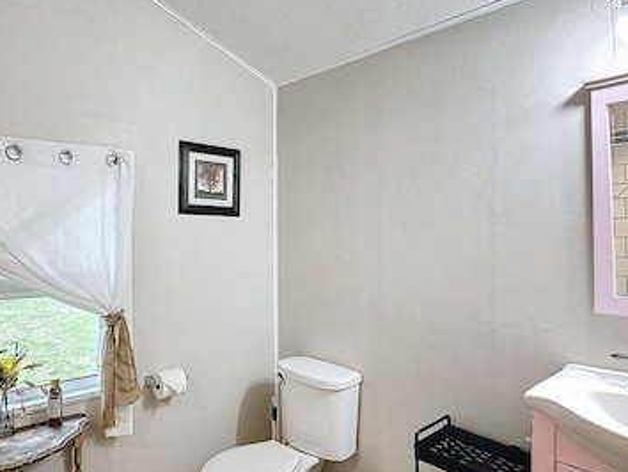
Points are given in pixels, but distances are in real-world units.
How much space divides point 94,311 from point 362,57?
1.73 metres

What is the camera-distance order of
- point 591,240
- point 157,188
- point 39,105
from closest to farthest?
point 591,240 < point 39,105 < point 157,188

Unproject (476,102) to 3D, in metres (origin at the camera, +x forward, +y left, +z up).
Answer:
(1.90, -0.65, 0.54)

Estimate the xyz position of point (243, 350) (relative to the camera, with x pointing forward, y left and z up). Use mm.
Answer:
(2627, 398, -645)

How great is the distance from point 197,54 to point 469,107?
140cm

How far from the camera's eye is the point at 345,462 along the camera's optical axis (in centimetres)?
239

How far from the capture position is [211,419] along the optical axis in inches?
97.8

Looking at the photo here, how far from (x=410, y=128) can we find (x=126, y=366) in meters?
1.66

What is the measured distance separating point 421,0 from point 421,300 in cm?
126

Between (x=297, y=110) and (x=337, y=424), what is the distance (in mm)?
1671

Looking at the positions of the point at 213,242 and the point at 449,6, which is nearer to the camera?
the point at 449,6

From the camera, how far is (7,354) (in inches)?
75.2

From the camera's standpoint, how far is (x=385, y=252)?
2.23m

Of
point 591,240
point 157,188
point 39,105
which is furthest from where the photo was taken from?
point 157,188

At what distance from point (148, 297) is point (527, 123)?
1817 mm

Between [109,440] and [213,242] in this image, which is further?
[213,242]

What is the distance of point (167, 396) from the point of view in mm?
2202

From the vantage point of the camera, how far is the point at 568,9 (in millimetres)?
1671

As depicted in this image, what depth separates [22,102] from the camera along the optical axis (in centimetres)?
188

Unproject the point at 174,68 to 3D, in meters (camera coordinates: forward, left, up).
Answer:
(2.33, 0.70, 0.84)

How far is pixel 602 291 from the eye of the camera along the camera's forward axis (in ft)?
5.18

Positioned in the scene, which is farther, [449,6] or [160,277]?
[160,277]

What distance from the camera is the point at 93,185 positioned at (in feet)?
6.64
